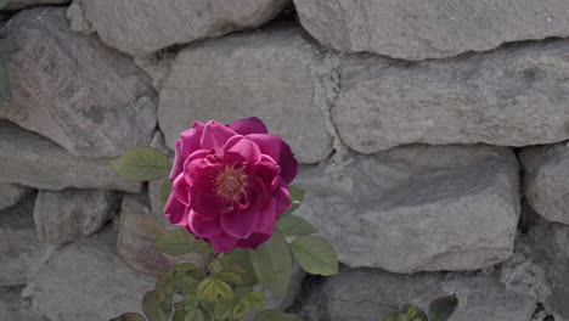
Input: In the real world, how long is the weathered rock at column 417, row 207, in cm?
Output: 18cm
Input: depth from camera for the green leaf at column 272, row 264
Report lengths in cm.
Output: 83cm
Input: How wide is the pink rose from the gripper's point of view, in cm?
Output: 8cm
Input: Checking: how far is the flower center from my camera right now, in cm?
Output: 75cm
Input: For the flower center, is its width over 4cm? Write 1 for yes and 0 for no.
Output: 0
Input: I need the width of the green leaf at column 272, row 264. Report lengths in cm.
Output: 3cm
